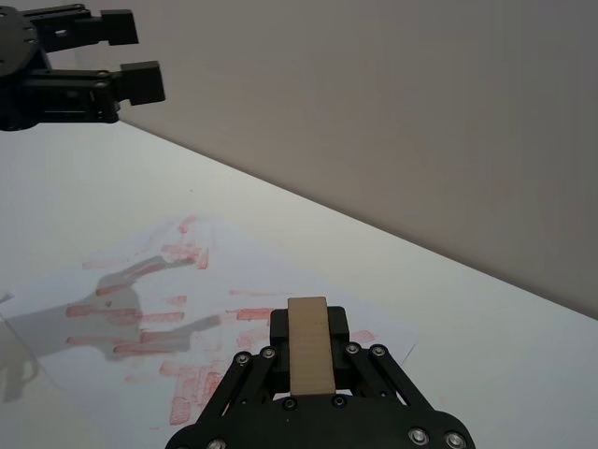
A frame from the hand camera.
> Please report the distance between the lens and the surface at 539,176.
The depth is 33.5 centimeters.
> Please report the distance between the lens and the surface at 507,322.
The depth is 31.8 centimeters.
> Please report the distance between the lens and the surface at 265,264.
The depth is 36.0 centimeters.
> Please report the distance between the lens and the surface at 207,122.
The depth is 55.2 centimeters.
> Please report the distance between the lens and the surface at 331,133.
The depth is 44.0 centimeters.
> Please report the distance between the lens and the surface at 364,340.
The depth is 29.0 centimeters.
